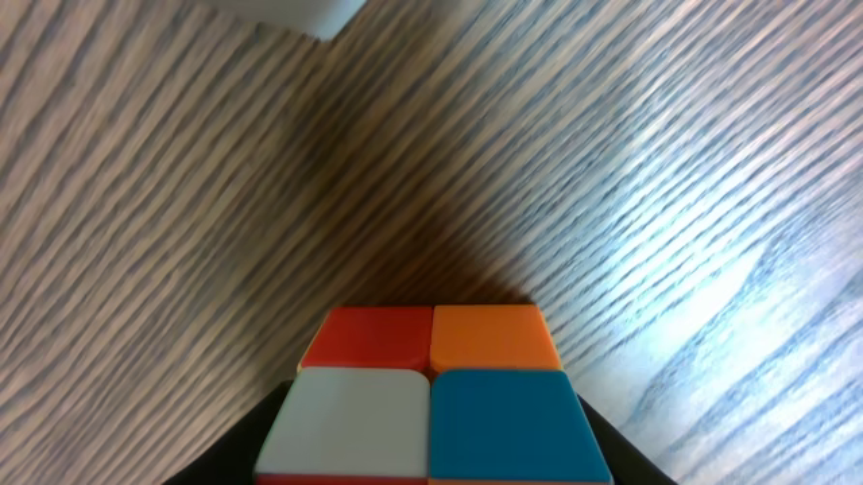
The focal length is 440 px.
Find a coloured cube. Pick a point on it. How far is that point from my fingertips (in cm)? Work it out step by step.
Where the fingertips would meet: pixel (428, 399), depth ≈ 9.5 cm
Coloured cube: pixel (487, 336), depth ≈ 9.1 cm
Ahead = object depth - fingertip depth = 9.1 - 9.5 = -0.4 cm
Right of the fingertips ≈ 1.2 cm
Down from the fingertips ≈ -1.5 cm
Distance = sqrt(ahead^2 + right^2 + down^2) = sqrt((-0.4)^2 + 1.2^2 + (-1.5)^2) = 2.0 cm
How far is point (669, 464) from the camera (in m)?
0.117
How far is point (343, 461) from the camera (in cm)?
6.2
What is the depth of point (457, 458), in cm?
6.3
